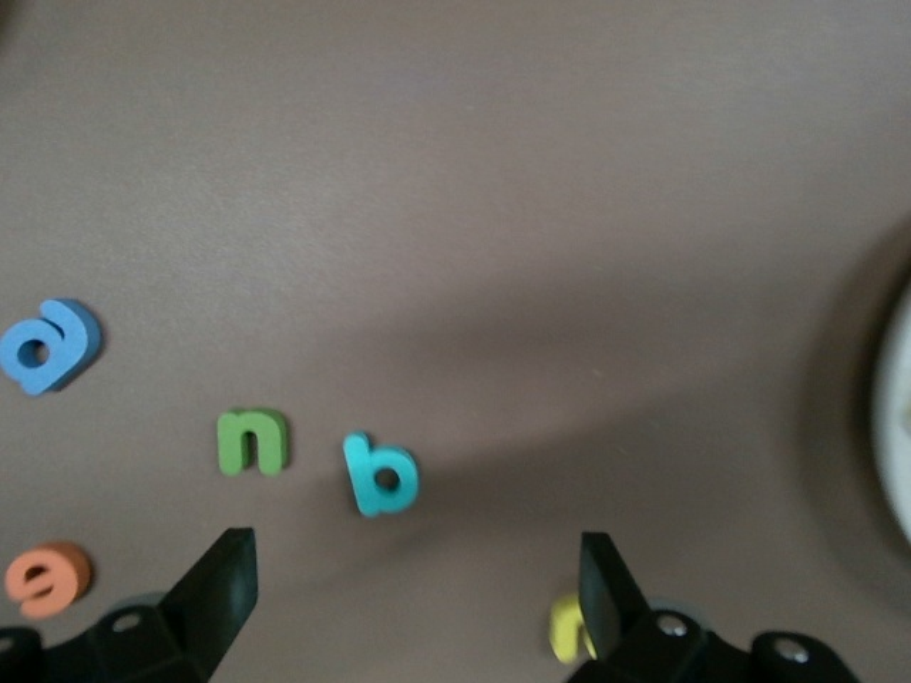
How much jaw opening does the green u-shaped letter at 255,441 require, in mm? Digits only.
26
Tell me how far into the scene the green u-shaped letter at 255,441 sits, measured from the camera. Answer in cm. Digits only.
21.0
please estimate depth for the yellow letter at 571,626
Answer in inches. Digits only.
8.7
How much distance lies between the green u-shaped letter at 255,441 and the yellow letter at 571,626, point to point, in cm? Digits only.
14.5
